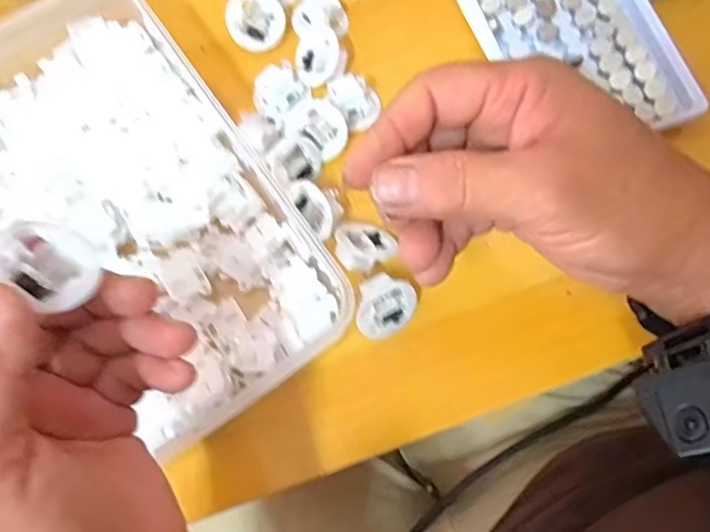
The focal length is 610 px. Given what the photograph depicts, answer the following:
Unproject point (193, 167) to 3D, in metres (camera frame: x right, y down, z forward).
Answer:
(-0.086, -0.053, 0.324)

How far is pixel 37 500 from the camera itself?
0.500 feet

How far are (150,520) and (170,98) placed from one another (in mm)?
224

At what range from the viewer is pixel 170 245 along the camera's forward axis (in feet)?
1.05

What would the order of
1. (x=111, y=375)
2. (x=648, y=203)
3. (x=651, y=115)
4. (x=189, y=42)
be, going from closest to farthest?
1. (x=648, y=203)
2. (x=111, y=375)
3. (x=651, y=115)
4. (x=189, y=42)

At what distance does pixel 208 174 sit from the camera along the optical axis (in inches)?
12.74

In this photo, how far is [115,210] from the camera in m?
0.32

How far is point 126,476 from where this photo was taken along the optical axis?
19.7 cm

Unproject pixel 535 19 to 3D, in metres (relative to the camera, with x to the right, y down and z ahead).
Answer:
(0.103, -0.141, 0.344)

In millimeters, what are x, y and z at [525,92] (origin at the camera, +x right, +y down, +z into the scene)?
(57, -58, 203)

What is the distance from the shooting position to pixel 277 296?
30.8 cm

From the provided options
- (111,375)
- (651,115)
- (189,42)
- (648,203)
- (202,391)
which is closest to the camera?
(648,203)

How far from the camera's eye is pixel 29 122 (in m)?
0.33

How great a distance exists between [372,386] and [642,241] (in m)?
0.16

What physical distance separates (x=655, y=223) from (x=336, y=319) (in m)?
0.16

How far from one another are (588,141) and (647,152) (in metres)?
0.02

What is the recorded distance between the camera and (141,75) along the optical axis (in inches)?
13.27

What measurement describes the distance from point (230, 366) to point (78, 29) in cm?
20.4

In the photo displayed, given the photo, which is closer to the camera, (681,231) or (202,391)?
(681,231)

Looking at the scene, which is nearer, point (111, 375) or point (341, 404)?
point (111, 375)

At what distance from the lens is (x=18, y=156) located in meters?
0.33

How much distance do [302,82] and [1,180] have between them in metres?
0.17
